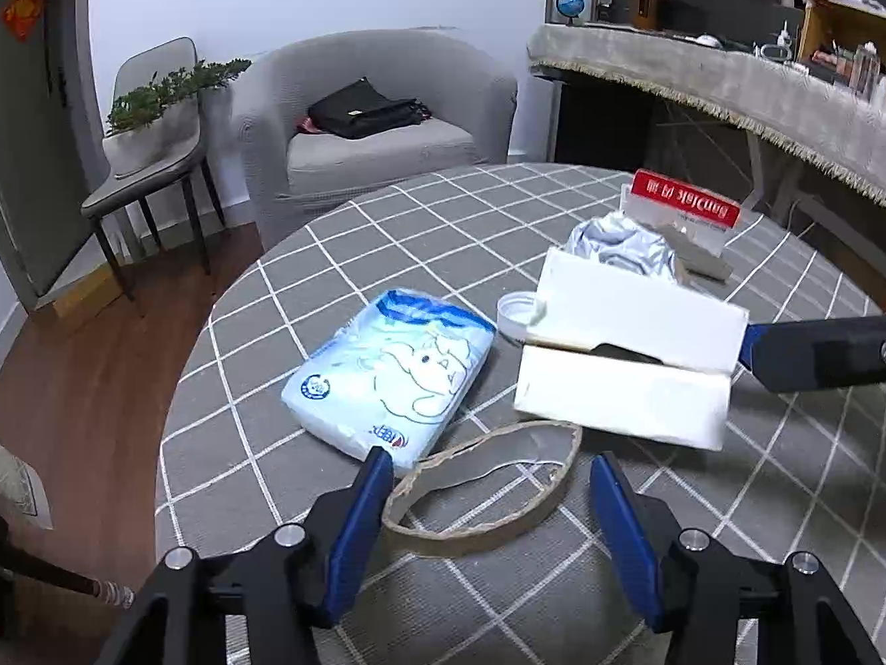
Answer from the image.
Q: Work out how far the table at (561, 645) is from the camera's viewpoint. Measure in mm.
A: Approximately 95 millimeters.
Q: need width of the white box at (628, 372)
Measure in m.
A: About 0.024 meters across.
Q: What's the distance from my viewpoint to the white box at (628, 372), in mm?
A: Depth: 130 millimeters.
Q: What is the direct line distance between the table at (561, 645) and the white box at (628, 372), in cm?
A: The distance is about 8.9 centimeters.
